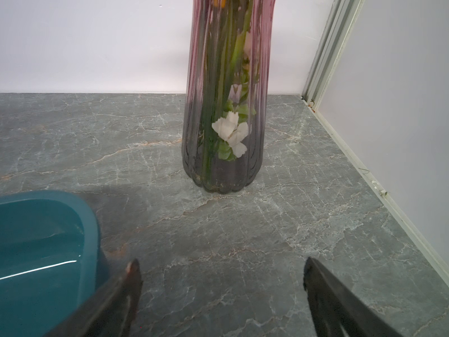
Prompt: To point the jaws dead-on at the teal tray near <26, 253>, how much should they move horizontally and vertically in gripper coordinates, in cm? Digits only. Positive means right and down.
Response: [-15.1, 3.4]

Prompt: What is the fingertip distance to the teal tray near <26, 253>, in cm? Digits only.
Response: 15.9

